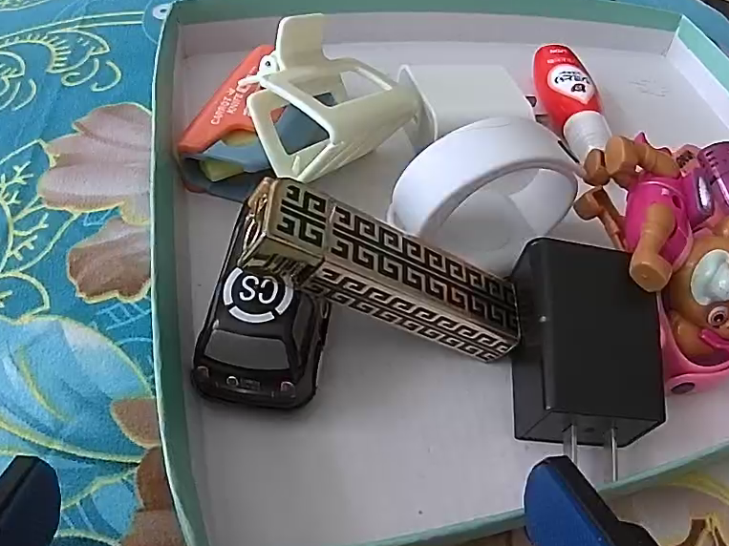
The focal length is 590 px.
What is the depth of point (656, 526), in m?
0.133
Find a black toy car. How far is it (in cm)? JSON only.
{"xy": [256, 338], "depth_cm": 14.0}
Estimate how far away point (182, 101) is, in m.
0.230
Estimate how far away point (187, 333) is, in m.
0.166
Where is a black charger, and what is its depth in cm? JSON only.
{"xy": [577, 348], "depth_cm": 13.7}
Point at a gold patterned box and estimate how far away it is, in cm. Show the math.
Position in the image: (386, 263)
Opposite edges: (365, 314), (397, 230)
Apparent size = sqrt((397 - 365)^2 + (314 - 230)^2) = 90 px
Actual size: about 2.3 cm
Depth = focal length * actual size / apparent size = 590 * 2.3 / 90 = 15.1 cm
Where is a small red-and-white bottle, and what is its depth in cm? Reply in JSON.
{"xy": [567, 90], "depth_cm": 21.6}
